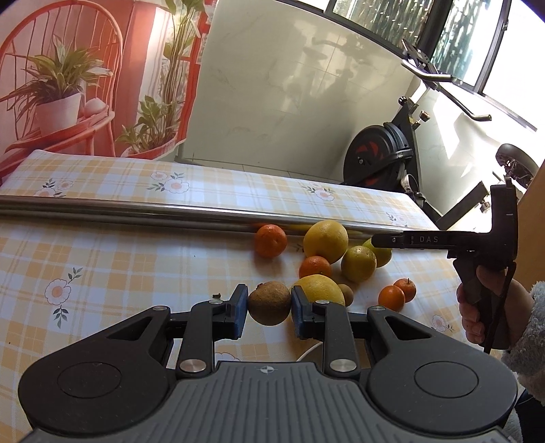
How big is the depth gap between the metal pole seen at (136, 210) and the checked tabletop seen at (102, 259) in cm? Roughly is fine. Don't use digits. four centimetres
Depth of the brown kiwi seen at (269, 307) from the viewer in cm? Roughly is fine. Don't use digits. thirteen centimetres
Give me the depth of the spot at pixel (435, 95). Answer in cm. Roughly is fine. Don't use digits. one hundred eight centimetres
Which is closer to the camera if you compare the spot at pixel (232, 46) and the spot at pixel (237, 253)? the spot at pixel (237, 253)
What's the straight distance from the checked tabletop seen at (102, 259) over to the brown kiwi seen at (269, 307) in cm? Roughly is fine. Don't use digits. twenty centimetres
